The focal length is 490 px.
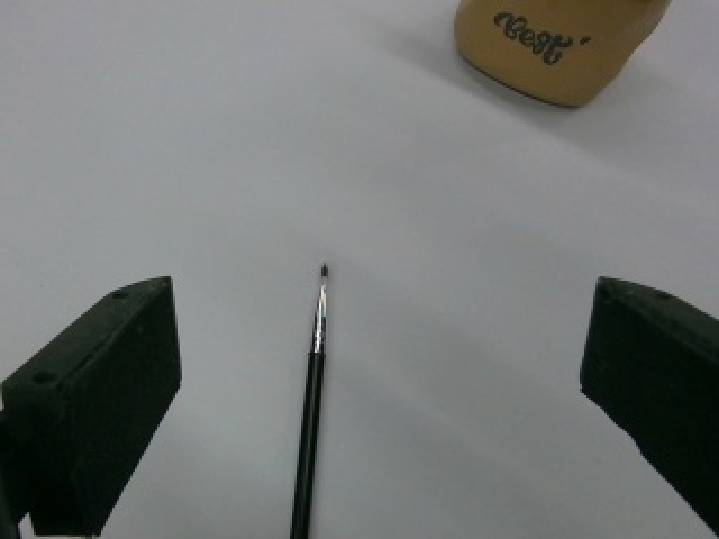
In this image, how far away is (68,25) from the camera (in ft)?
0.79

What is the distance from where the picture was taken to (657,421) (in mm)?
81

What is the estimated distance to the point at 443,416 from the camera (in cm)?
17.3

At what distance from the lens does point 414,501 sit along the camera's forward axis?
6.32 inches

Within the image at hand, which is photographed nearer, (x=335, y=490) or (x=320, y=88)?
(x=335, y=490)

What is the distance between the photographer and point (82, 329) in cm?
7.3

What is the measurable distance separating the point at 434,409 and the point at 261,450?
0.202 feet

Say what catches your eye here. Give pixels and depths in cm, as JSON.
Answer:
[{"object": "tan cup", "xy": [565, 43], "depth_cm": 20.3}]

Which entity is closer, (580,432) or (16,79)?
(580,432)

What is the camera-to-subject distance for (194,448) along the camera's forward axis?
163 millimetres

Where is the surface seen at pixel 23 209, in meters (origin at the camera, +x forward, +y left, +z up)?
(0.196, 0.141, 0.025)

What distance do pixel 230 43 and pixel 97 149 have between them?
0.09m

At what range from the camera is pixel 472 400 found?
6.91 inches

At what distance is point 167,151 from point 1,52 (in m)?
0.11

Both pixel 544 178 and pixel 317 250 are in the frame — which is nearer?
pixel 317 250

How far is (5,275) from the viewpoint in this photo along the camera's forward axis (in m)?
0.18

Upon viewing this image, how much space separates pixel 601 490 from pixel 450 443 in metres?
0.05

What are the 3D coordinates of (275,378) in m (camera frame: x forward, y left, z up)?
(0.175, 0.030, -0.039)
